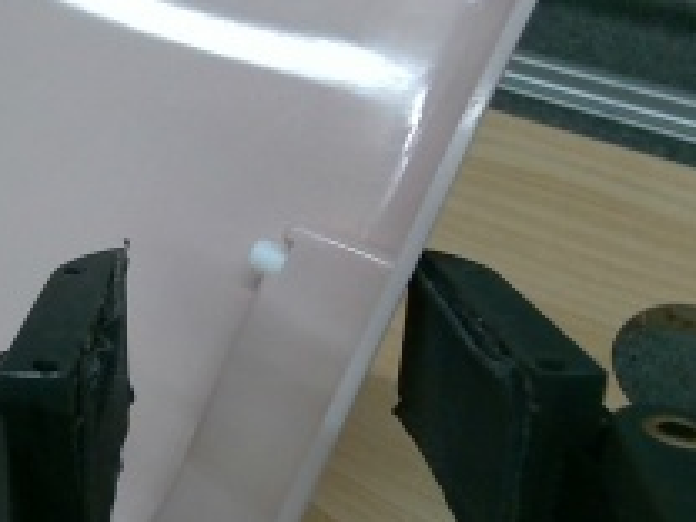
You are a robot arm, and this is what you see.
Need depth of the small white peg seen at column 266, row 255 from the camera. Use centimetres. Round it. 12 cm
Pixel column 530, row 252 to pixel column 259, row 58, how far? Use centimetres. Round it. 16 cm
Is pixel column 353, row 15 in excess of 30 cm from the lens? No
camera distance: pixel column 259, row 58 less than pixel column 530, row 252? Yes
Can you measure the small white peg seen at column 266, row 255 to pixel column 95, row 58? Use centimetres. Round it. 7 cm
